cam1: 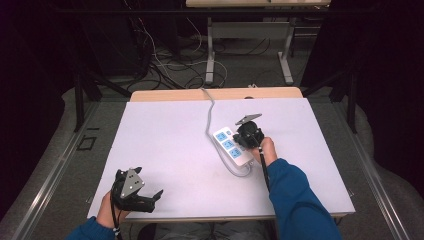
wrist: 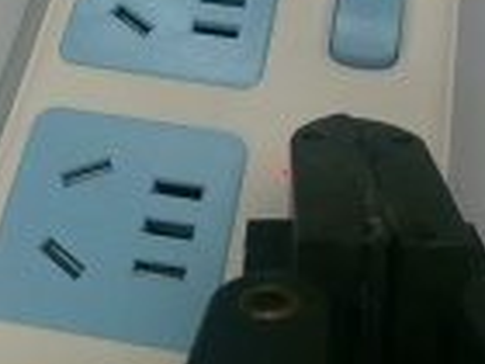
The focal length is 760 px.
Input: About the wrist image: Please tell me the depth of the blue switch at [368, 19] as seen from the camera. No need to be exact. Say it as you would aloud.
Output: one hundred twenty-three millimetres
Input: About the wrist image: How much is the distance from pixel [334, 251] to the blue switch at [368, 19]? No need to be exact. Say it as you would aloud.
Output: sixty millimetres
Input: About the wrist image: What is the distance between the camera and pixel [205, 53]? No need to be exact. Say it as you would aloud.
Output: one hundred twenty-three millimetres
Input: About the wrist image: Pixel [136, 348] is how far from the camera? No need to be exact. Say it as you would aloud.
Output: one hundred five millimetres
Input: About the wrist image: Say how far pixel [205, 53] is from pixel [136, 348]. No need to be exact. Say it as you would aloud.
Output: forty-eight millimetres
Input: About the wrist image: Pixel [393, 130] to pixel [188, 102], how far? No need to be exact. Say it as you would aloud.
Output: thirty-eight millimetres
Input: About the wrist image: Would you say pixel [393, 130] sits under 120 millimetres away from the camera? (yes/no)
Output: yes
